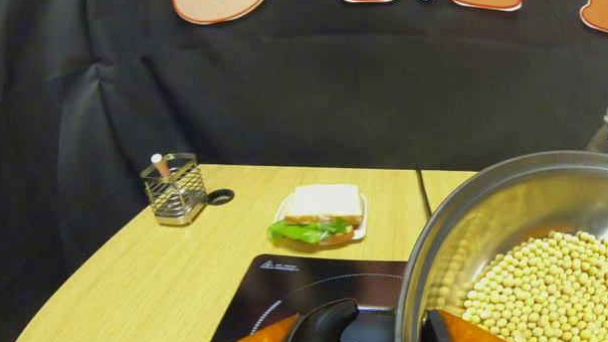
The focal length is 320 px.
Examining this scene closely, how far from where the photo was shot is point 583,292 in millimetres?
135

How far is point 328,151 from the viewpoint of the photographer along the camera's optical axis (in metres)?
0.755

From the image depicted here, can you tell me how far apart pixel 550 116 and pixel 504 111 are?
0.111m

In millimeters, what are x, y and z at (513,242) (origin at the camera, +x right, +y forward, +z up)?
(144, 181, -58)

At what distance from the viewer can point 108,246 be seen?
47.5 centimetres

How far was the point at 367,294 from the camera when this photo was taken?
11.34 inches

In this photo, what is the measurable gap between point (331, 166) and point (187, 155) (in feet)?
1.167

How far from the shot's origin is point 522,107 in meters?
0.548

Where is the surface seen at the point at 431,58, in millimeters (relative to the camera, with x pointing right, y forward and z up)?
(249, 568, 263)

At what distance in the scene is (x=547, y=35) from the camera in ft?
1.479

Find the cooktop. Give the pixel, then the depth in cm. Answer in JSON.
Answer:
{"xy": [310, 285], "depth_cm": 31.1}

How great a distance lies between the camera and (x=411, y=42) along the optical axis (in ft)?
1.847

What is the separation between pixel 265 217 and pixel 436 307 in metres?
0.415

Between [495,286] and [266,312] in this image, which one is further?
[266,312]

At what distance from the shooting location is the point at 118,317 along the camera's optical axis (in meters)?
0.325

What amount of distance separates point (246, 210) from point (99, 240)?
473 millimetres

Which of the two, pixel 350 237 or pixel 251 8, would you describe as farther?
pixel 251 8
